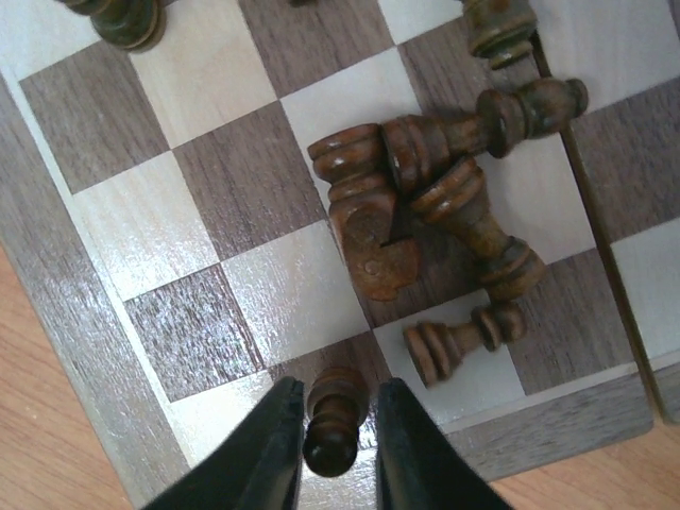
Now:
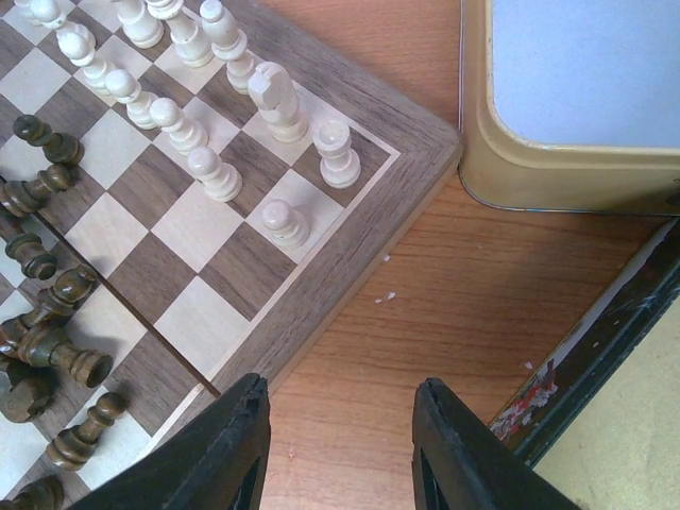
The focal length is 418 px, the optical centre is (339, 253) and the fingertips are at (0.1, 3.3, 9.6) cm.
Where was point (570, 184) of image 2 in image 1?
out of view
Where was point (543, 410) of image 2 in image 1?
out of view
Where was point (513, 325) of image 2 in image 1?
out of view
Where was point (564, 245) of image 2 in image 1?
out of view
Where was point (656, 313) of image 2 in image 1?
out of view
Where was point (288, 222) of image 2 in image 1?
out of view
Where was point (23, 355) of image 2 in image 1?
[436, 202]
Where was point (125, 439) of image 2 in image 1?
[485, 380]
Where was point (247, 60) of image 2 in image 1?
out of view
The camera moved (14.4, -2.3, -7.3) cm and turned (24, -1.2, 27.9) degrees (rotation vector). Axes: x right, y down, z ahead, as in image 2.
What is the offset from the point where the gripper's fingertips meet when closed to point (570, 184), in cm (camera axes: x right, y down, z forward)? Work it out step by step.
Same point in image 1: out of view, so can't triangulate
Depth by eye ≈ 15.4 cm
Right of the camera = (x - centre x) × depth / focal length = (570 - 339) × 15.4 / 418 = 8.5 cm
Down from the camera = (y - centre y) × depth / focal length = (184 - 253) × 15.4 / 418 = -2.5 cm
From the fingertips = (right, down, depth) - fingertips = (8.5, -2.5, 15.4) - (0.1, 3.3, 9.6) = (8.4, -5.8, 5.8) cm
If I closed now, would that point be between the fingertips? no
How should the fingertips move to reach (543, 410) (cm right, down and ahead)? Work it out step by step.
Same point in image 1: out of view, so can't triangulate
Depth by eye ≈ 13.5 cm
Right of the camera ≈ 6.7 cm
Down from the camera ≈ 5.2 cm
From the fingertips = (right, down, depth) - fingertips = (6.7, 5.2, 13.5) - (0.1, 3.3, 9.6) = (6.6, 1.9, 3.9) cm
If I closed now, would that point be between the fingertips? no
